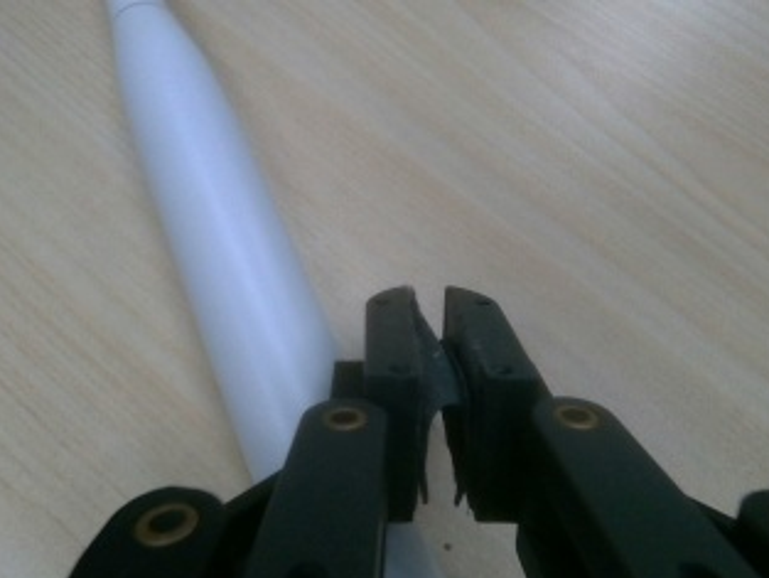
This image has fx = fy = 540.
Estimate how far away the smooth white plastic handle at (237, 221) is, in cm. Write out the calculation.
True span ≈ 2.5 cm
Endpoints: (172, 245), (274, 209)
Apparent span = √((274 - 172)² + (245 - 209)²) = 108 px
Depth = focal length × true span / apparent span = 540 × 2.5 / 108 = 12.5 cm
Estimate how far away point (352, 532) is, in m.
0.05
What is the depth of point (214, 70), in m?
0.15
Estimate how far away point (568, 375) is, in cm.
13.1
